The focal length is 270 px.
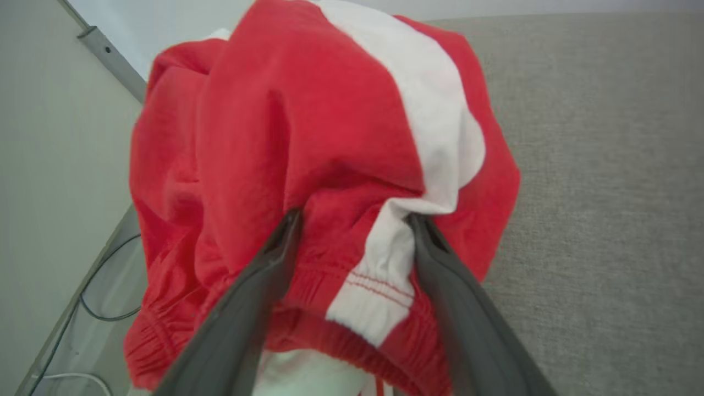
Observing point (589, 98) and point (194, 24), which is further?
point (194, 24)

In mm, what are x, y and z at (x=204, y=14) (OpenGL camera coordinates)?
(-279, 374, -481)

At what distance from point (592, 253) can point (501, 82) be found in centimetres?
12.6

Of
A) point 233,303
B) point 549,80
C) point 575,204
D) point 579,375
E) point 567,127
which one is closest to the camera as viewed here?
point 233,303

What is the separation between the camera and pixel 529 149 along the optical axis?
5.53 inches

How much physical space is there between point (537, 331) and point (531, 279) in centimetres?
2.0

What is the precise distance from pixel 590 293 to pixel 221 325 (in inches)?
5.13

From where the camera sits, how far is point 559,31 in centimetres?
19.9

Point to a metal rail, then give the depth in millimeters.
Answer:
(109, 55), 583 millimeters

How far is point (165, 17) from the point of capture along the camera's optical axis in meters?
0.501

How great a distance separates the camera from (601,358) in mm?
90

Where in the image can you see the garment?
[308, 127]

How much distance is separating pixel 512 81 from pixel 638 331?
6.18 inches

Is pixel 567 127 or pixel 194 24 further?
pixel 194 24

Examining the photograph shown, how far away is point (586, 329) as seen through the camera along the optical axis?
0.312 feet

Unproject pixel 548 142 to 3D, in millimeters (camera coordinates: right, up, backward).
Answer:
(106, 37, -140)

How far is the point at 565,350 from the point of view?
9.4cm

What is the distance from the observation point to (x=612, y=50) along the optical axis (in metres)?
0.170

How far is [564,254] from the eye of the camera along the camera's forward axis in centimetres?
11.0
